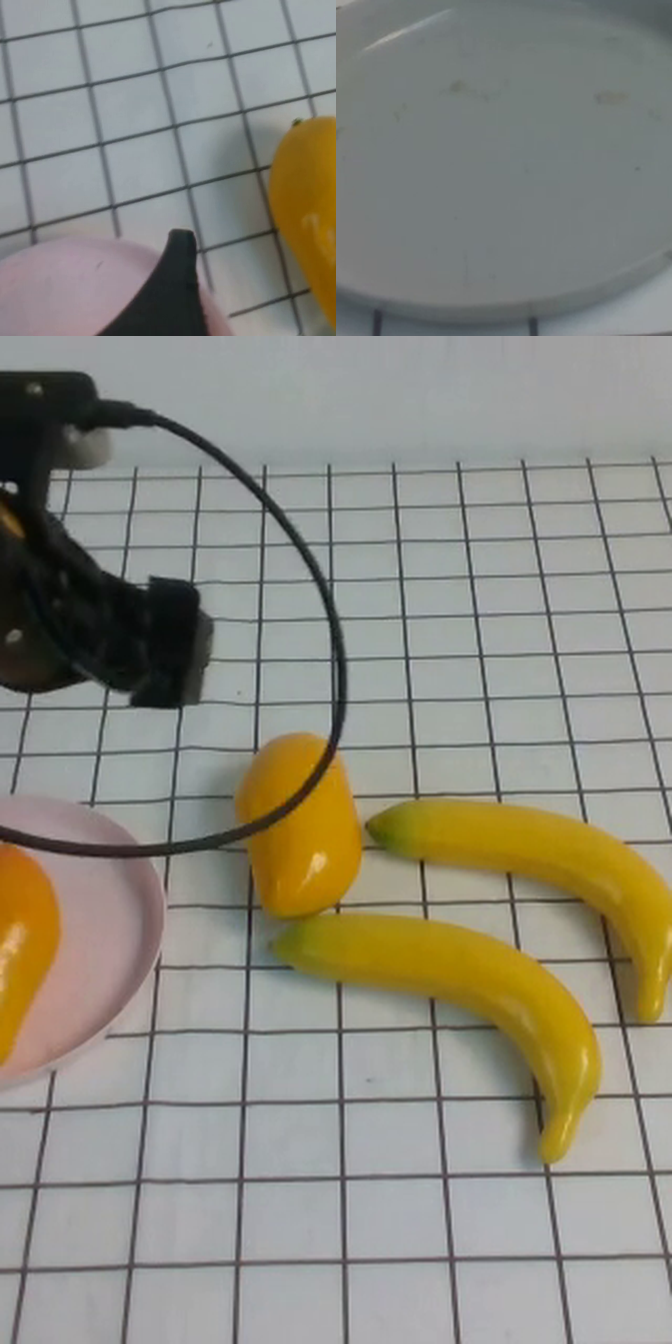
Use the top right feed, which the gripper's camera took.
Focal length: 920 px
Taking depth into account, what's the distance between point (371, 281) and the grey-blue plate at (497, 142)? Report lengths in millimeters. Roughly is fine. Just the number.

73

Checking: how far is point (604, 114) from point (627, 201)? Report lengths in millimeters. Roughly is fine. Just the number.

46

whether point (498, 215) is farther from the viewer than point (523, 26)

Nope

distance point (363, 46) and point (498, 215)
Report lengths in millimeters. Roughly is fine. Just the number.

115

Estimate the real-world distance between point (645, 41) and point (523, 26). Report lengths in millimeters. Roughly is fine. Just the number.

54

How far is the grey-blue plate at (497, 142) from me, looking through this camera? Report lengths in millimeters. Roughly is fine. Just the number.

339

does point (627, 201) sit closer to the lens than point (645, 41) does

Yep

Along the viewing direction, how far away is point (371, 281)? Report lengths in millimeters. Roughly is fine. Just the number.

299

